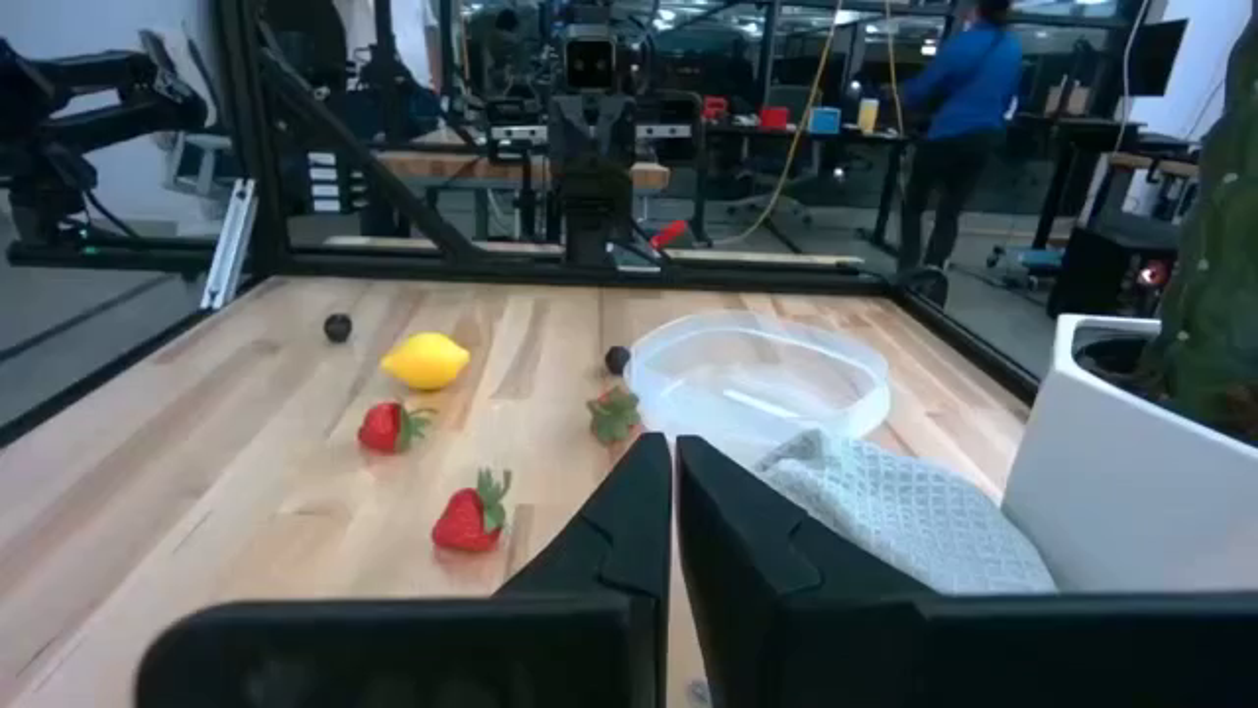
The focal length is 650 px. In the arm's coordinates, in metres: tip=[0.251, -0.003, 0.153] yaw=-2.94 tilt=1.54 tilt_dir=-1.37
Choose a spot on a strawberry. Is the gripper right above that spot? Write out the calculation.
Strawberry: at (474, 518)
Going straight down, the gripper lands: below the picture
Error right in the picture ≈ -0.080 m
Error up in the picture ≈ 0.173 m
Picture right, in the arm's axes = (cos(yaw), sin(yaw)) = (cos(-2.94), sin(-2.94)) = (-0.980, -0.200)
Picture up, in the arm's axes = (-sin(yaw), cos(yaw)) = (0.200, -0.980)
Move = error right · picture right + error up · picture up = -0.080 · (-0.980, -0.200) + 0.173 · (0.200, -0.980) = (0.113, -0.154) m
New position = tip + move = (0.251, -0.003) + (0.113, -0.154) = (0.364, -0.157) m
Length of the move = √(0.113² + (-0.154)²) = 0.191 m
Lined up (within 0.02 m)? 0.191 ≥ 0.02, so no
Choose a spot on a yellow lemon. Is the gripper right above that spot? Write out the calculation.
Yellow lemon: at (425, 360)
Going straight down, the gripper lands: below the picture
Error right in the picture ≈ -0.153 m
Error up in the picture ≈ 0.339 m
Picture right, in the arm's axes = (cos(yaw), sin(yaw)) = (cos(-2.94), sin(-2.94)) = (-0.980, -0.200)
Picture up, in the arm's axes = (-sin(yaw), cos(yaw)) = (0.200, -0.980)
Move = error right · picture right + error up · picture up = -0.153 · (-0.980, -0.200) + 0.339 · (0.200, -0.980) = (0.218, -0.302) m
New position = tip + move = (0.251, -0.003) + (0.218, -0.302) = (0.469, -0.305) m
Length of the move = √(0.218² + (-0.302)²) = 0.372 m
Lined up (within 0.02 m)? 0.372 ≥ 0.02, so no
